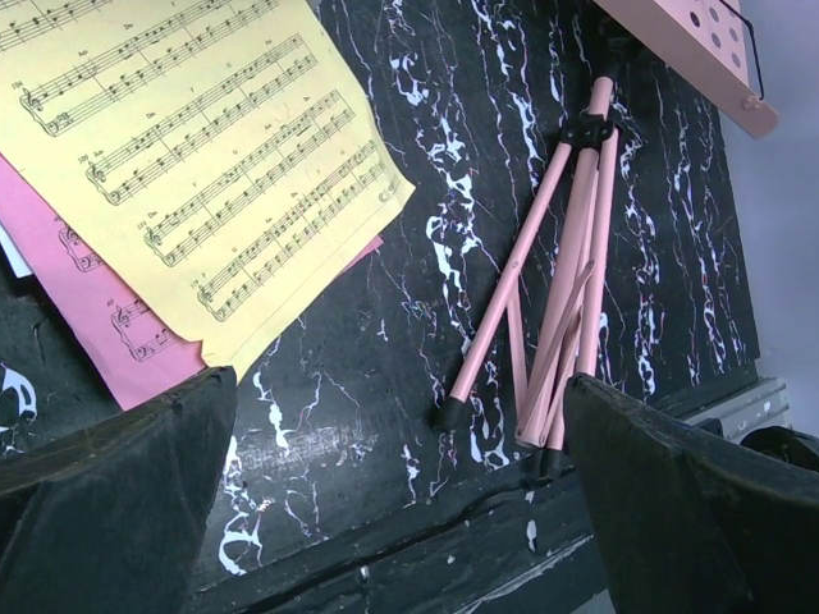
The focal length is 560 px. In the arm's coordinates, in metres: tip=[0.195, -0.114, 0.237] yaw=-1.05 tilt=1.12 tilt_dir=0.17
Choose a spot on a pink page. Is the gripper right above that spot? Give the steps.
Pink page: at (146, 361)
Spot straight below the gripper: (183, 382)
Gap right in the image ≈ -0.027 m
Gap up in the image ≈ 0.011 m
Image right, in the arm's axes = (cos(yaw), sin(yaw)) = (cos(-1.05), sin(-1.05)) = (0.498, -0.867)
Image up, in the arm's axes = (-sin(yaw), cos(yaw)) = (0.867, 0.498)
Move = gap right × image right + gap up × image up = -0.027 × (0.498, -0.867) + 0.011 × (0.867, 0.498) = (-0.004, 0.029) m
New position = tip + move = (0.195, -0.114) + (-0.004, 0.029) = (0.191, -0.085) m
Distance to move = √((-0.004)² + 0.029²) = 0.029 m
Lined up (within 0.02 m)? 0.029 ≥ 0.02, so no
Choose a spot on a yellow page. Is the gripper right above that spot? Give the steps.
Yellow page: at (173, 111)
Spot straight below the gripper: (183, 382)
Gap right in the image ≈ -0.023 m
Gap up in the image ≈ 0.149 m
Image right, in the arm's axes = (cos(yaw), sin(yaw)) = (cos(-1.05), sin(-1.05)) = (0.498, -0.867)
Image up, in the arm's axes = (-sin(yaw), cos(yaw)) = (0.867, 0.498)
Move = gap right × image right + gap up × image up = -0.023 × (0.498, -0.867) + 0.149 × (0.867, 0.498) = (0.118, 0.094) m
New position = tip + move = (0.195, -0.114) + (0.118, 0.094) = (0.313, -0.020) m
Distance to move = √(0.118² + 0.094²) = 0.151 m
Lined up (within 0.02 m)? 0.151 ≥ 0.02, so no
